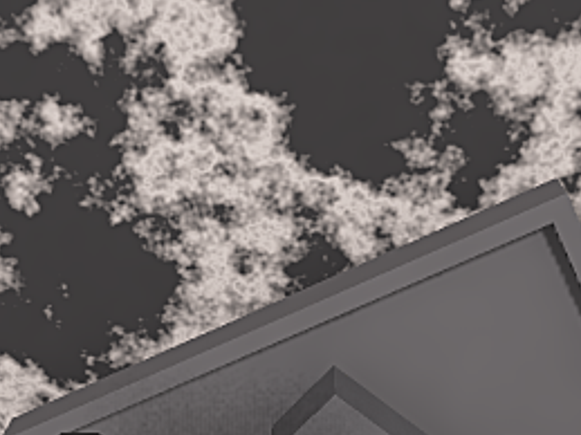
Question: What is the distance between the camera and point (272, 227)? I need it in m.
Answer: 0.242

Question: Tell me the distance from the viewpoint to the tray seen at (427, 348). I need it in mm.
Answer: 253

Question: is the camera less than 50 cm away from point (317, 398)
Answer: yes

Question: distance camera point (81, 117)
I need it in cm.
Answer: 23.1

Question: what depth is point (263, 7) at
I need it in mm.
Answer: 219

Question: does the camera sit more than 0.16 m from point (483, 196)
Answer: yes

